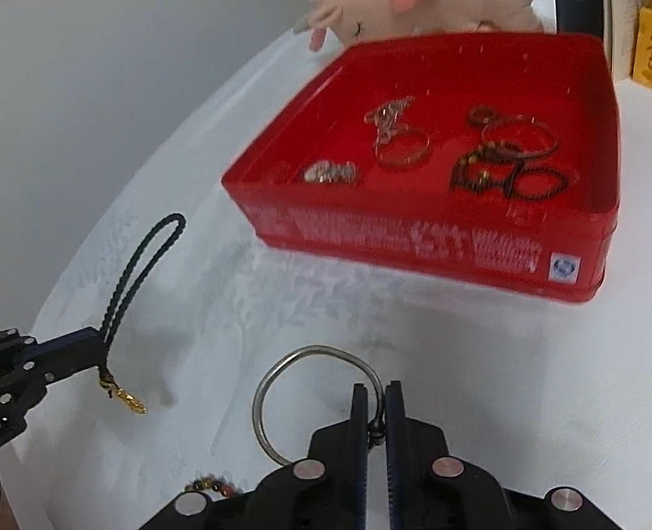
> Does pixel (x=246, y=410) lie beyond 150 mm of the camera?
Yep
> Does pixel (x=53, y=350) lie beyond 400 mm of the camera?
Nope
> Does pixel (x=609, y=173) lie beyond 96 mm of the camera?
Yep
